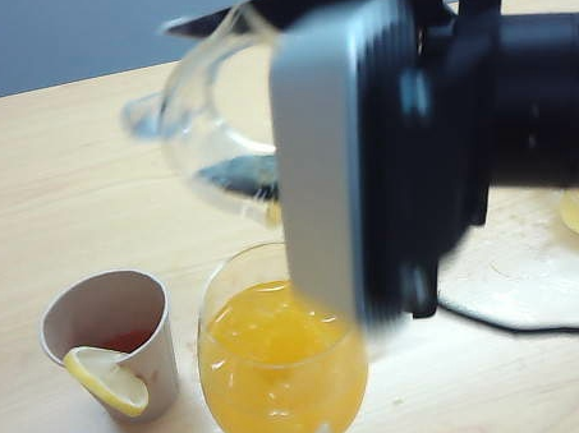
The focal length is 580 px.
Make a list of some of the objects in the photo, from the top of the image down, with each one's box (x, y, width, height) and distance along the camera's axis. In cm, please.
1. paper cup: [40, 270, 139, 152]; 40.4 cm
2. lemon slice: [64, 346, 84, 70]; 32.2 cm

